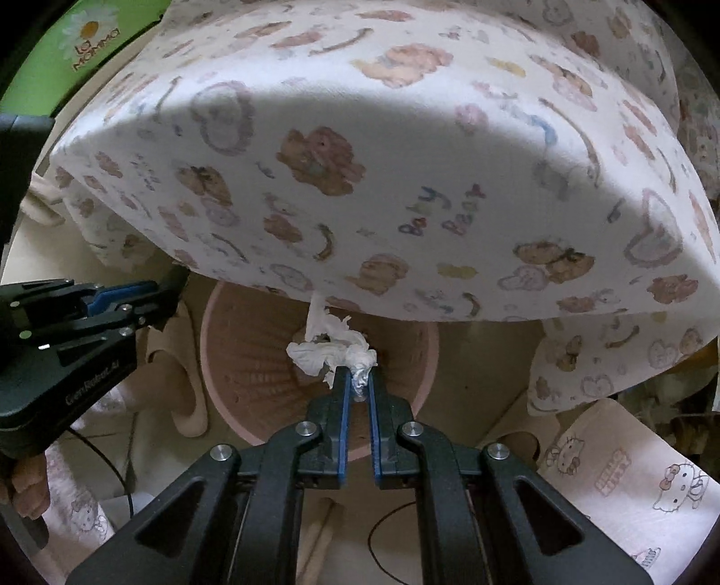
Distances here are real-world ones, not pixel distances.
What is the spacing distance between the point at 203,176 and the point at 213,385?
8.38 inches

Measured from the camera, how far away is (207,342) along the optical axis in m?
0.26

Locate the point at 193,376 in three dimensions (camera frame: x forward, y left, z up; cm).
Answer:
(44.5, 31.8, -14.1)

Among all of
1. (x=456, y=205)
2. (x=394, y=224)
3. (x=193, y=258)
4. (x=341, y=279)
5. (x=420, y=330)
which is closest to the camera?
(x=456, y=205)

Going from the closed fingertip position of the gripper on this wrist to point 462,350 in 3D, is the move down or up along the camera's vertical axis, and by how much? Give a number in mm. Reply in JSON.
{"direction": "down", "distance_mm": 44}

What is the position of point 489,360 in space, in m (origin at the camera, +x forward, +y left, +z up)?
(0.441, -0.228, -0.100)

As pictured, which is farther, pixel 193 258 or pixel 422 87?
pixel 193 258

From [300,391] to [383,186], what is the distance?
1.286 ft

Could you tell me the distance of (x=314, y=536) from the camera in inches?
12.08

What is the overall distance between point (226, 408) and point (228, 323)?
0.10 metres

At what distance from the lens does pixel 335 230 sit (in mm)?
124

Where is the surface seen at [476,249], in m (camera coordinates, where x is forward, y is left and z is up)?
(0.104, -0.047, 0.022)

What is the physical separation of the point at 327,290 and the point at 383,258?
7.0 centimetres

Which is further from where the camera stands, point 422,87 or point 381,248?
point 381,248

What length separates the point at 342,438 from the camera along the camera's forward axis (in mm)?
76

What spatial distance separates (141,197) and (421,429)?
9.06 inches

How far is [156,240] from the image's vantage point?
22.6cm

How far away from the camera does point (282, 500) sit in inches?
1.92

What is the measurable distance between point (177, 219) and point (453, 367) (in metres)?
0.44

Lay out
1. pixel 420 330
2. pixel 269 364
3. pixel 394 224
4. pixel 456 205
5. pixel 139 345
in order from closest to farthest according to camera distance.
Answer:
1. pixel 456 205
2. pixel 394 224
3. pixel 420 330
4. pixel 269 364
5. pixel 139 345

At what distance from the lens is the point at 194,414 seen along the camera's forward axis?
1.405 feet

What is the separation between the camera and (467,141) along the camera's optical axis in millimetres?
64

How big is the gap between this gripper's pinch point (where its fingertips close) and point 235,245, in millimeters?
126

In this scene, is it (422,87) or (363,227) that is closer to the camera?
(422,87)

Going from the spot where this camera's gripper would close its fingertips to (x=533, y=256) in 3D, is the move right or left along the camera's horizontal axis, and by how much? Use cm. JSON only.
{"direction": "right", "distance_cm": 6.9}

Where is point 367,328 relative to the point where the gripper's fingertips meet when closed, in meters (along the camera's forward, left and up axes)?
(0.335, -0.012, -0.006)

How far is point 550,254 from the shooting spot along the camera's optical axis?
8.8cm
